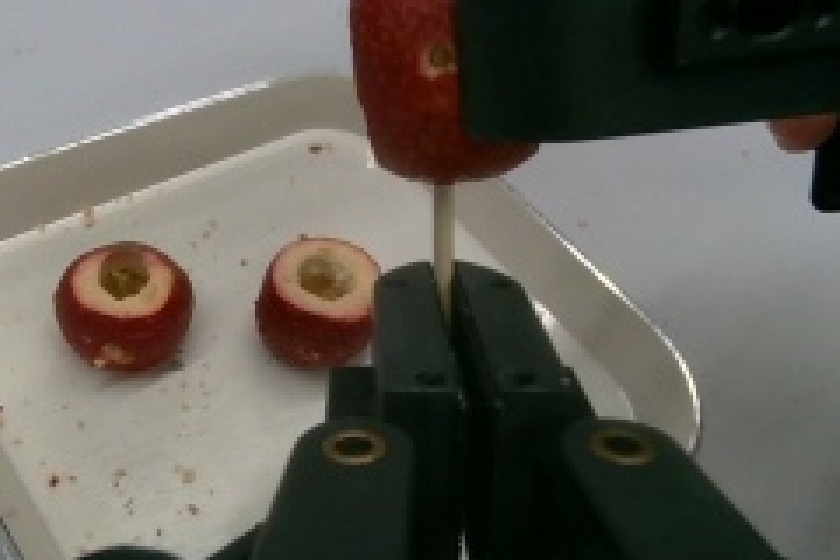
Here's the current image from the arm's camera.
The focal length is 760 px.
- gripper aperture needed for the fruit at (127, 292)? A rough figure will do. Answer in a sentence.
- For the fruit at (127, 292), the width is 28 mm.
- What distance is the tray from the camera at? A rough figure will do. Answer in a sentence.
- From the lens, the tray is about 158 mm away.
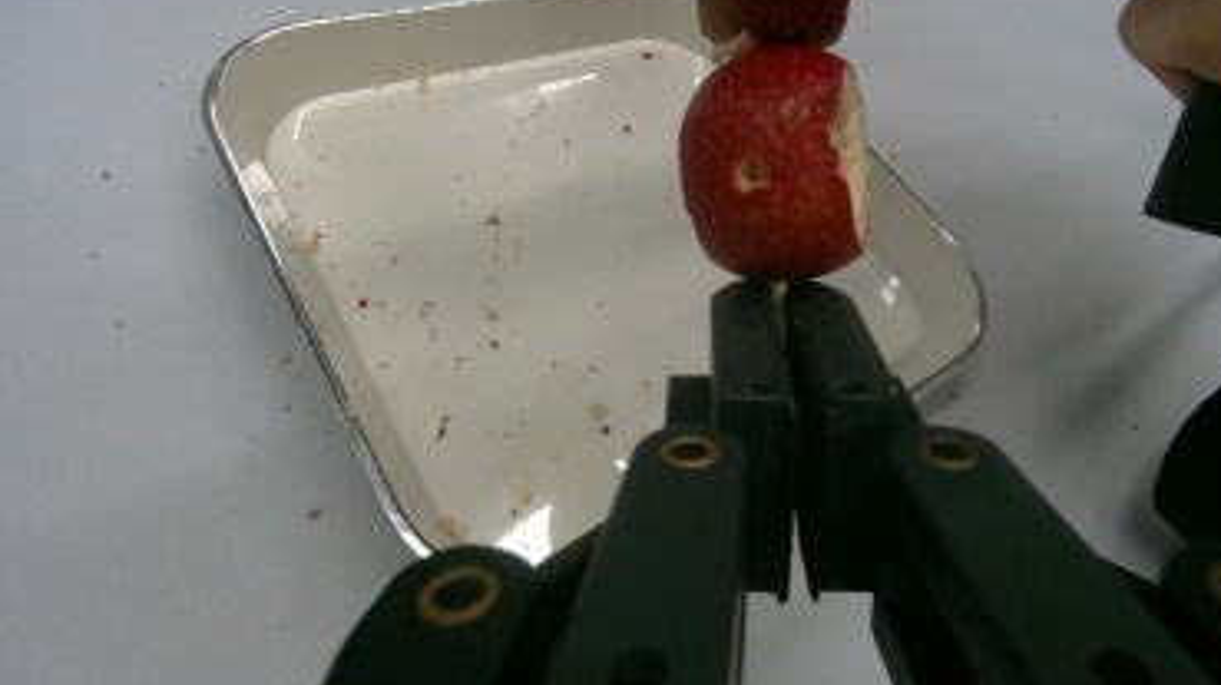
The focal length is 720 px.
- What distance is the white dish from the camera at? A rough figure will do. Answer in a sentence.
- From the lens, the white dish is about 184 mm away.
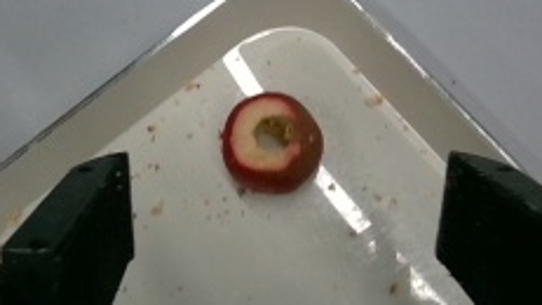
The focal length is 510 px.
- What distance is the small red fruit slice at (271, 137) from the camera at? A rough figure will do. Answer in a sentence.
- From the lens, the small red fruit slice at (271, 137) is about 142 mm away.
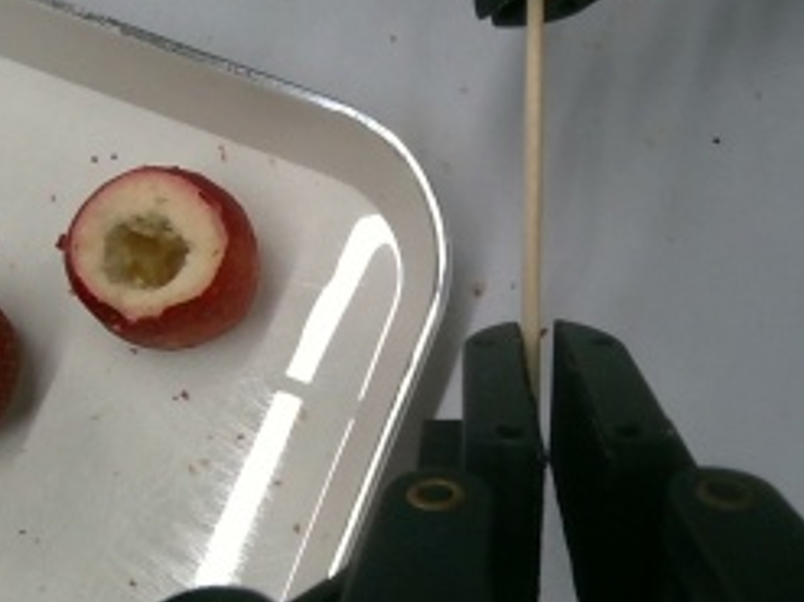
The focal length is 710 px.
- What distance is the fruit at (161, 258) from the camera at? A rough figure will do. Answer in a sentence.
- From the lens, the fruit at (161, 258) is about 118 mm away.
